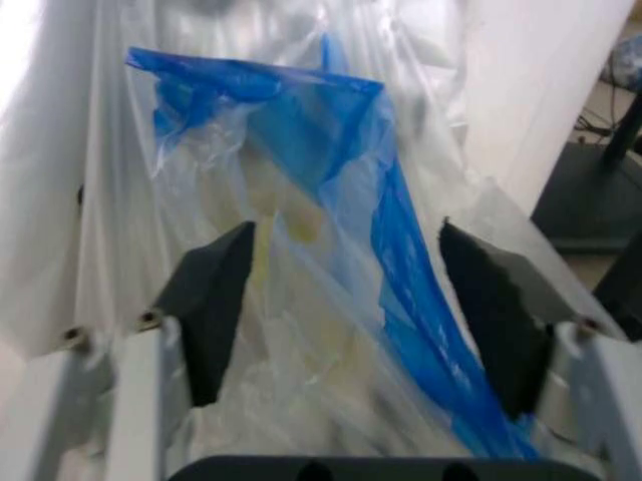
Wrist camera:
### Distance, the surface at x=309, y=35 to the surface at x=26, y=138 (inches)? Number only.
5.3

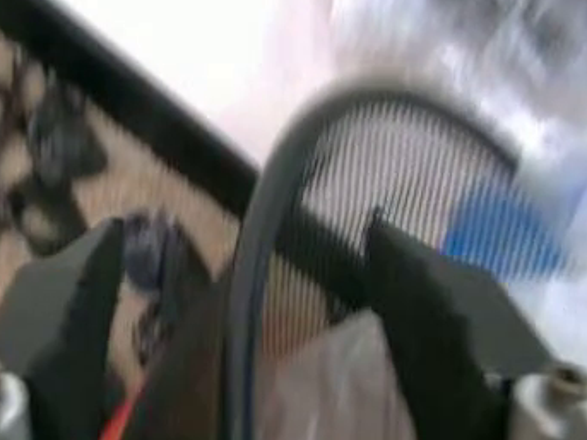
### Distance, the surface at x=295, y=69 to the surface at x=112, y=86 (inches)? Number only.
5.9

